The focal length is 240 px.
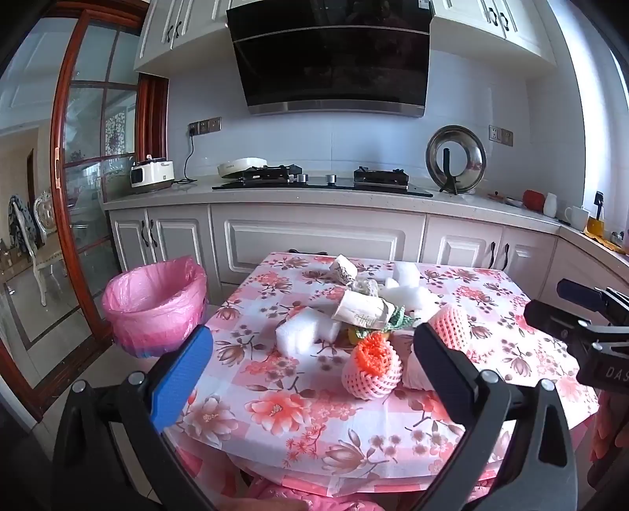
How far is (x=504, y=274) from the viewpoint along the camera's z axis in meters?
0.629

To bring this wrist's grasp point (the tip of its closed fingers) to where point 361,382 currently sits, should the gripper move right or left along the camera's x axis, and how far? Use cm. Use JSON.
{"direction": "right", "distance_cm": 6.1}

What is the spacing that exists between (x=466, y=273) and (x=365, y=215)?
0.367 m

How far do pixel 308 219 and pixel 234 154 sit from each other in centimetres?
85.1

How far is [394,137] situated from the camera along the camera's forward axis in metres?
1.086

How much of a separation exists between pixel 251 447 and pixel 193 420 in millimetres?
90

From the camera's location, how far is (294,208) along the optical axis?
2.474ft

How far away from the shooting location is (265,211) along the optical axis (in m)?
0.777

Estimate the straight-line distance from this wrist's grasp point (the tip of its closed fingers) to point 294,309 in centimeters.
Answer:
37.5

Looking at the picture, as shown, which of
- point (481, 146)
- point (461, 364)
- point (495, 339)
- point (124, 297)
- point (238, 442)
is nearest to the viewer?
point (461, 364)

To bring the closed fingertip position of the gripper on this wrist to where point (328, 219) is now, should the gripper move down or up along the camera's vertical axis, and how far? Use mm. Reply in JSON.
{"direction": "up", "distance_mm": 156}

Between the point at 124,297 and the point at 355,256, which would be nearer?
the point at 124,297

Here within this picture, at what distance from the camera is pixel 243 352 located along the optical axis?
0.374 meters

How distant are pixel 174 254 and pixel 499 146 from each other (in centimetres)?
175.0

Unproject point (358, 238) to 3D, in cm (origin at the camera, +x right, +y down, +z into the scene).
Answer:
(13.9, -6.2, 75.1)

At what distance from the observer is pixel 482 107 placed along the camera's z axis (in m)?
0.884

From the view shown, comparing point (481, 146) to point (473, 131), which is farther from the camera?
point (473, 131)

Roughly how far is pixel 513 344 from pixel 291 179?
915mm

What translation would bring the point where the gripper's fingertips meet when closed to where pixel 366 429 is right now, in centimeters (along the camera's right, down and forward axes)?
(6.7, 18.1, 11.5)

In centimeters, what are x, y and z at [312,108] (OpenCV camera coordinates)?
(-0.5, -74.4, 104.0)

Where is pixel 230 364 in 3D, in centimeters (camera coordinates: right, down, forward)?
(-13.5, 17.1, 34.9)

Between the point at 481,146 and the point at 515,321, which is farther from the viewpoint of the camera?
the point at 481,146

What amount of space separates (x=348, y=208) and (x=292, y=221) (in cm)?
18.6

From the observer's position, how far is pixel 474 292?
53.9 cm

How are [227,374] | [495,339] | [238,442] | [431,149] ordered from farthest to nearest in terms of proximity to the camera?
[431,149]
[495,339]
[227,374]
[238,442]

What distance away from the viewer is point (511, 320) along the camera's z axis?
41.2 cm

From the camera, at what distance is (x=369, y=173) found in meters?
0.862
